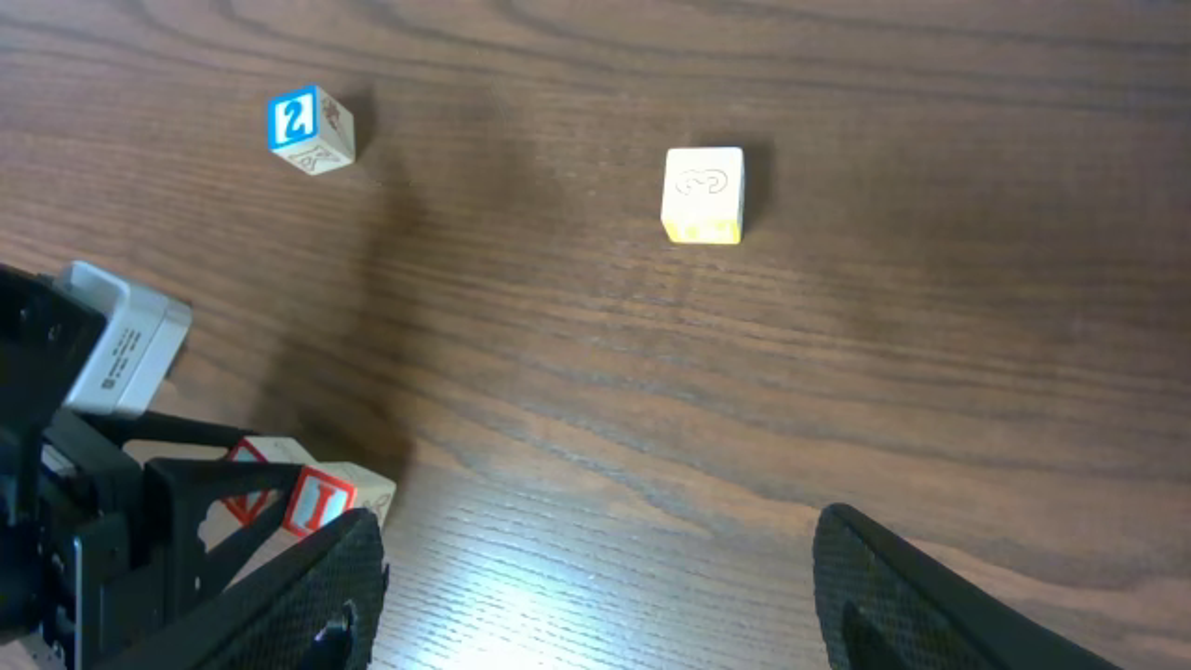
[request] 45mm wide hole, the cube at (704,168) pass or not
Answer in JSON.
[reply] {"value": true}
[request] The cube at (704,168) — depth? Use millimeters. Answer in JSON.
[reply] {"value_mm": 237}
